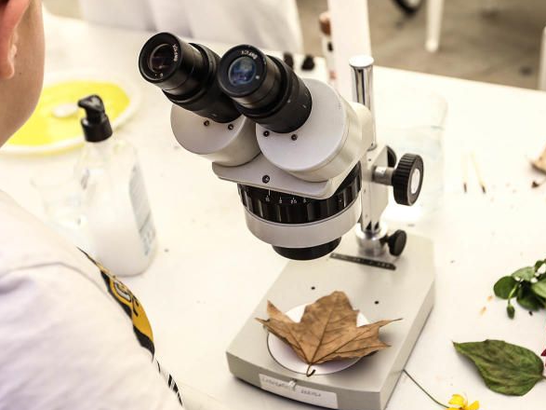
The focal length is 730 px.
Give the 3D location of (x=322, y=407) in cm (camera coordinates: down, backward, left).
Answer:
(22, -78, -5)

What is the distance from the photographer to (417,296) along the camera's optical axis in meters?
0.84

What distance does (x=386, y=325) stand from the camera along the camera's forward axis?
2.65 feet

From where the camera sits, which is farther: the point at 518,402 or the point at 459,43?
the point at 459,43

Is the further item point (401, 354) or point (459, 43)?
point (459, 43)

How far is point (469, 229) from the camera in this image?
995 millimetres

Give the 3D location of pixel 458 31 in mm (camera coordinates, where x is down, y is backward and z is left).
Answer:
(-795, -3294, -848)

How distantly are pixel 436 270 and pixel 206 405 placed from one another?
1.20ft

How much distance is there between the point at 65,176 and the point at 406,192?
632 mm

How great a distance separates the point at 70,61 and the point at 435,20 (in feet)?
6.26

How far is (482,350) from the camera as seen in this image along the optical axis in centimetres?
80

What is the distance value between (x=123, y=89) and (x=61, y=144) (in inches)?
8.1

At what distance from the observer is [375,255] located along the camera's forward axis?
35.2 inches

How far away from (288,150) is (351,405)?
0.30 meters

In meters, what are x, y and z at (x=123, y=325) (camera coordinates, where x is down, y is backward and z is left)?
(0.08, -0.50, 0.10)

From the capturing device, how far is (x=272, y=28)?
63.9 inches

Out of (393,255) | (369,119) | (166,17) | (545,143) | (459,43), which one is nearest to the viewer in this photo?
(369,119)

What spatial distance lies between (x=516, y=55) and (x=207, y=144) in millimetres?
2696

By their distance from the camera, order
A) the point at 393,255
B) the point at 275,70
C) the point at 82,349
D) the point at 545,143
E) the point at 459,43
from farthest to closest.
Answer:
the point at 459,43 → the point at 545,143 → the point at 393,255 → the point at 275,70 → the point at 82,349

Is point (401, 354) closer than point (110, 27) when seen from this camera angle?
Yes

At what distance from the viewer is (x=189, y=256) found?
3.37 feet

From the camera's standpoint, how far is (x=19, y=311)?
0.45 meters

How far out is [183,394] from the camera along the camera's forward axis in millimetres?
761
